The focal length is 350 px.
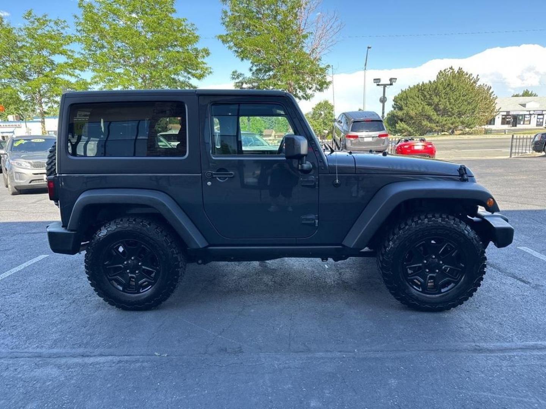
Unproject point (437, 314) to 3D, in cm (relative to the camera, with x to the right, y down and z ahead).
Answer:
(149, 100, 317)

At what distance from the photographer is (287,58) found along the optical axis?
650 inches

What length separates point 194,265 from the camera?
4512mm

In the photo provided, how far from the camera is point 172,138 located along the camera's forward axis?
314 cm

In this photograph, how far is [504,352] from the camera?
8.52 feet

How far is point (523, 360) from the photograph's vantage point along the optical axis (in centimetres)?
250

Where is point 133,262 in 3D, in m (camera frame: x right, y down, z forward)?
(-1.29, 0.54, 3.26)

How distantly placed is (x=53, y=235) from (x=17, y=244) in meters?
2.83

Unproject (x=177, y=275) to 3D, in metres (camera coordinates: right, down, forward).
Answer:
(-0.88, 0.66, 3.24)

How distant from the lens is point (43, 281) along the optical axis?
3.97 m

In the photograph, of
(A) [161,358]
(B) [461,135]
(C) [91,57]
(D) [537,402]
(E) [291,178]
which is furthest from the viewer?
(B) [461,135]

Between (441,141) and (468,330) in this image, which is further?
(441,141)

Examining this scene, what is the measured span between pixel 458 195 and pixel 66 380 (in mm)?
3313

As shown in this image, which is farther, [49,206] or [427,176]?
[49,206]

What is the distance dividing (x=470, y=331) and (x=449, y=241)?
29.5 inches

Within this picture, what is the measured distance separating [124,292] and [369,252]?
237 centimetres

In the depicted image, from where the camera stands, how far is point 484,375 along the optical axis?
2.36 m

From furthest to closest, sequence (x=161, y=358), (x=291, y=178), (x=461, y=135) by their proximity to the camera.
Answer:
1. (x=461, y=135)
2. (x=291, y=178)
3. (x=161, y=358)

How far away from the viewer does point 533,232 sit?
5.40m

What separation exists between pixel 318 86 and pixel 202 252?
16.1m

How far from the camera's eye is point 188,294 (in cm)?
366

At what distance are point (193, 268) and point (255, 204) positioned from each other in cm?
171

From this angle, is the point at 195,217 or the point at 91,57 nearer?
the point at 195,217
